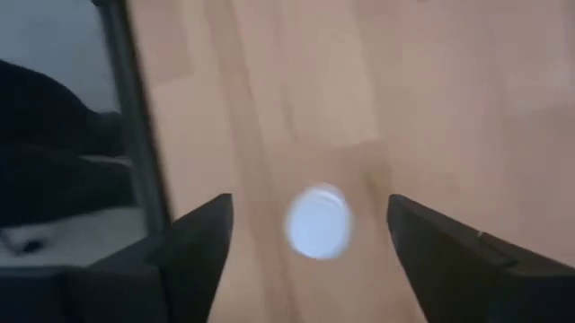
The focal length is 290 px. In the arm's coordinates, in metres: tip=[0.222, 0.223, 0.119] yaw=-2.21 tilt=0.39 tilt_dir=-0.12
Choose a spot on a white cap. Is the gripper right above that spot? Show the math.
White cap: pixel (316, 221)
Going straight down, the gripper lands at: (332, 177)
Offset right in the picture ≈ -0.006 m
Offset up in the picture ≈ -0.022 m
Picture right, in the arm's axes = (cos(yaw), sin(yaw)) = (cos(-2.21), sin(-2.21)) = (-0.597, -0.803)
Picture up, in the arm's axes = (-sin(yaw), cos(yaw)) = (0.803, -0.597)
Move = offset right · picture right + offset up · picture up = -0.006 · (-0.597, -0.803) + (-0.022) · (0.803, -0.597) = (-0.014, 0.018) m
Goal = tip + move = (0.222, 0.223) + (-0.014, 0.018) = (0.208, 0.241) m
Length of the move = √((-0.014)² + 0.018²) = 0.023 m
Lined up (within 0.02 m)? 0.023 ≥ 0.02, so no
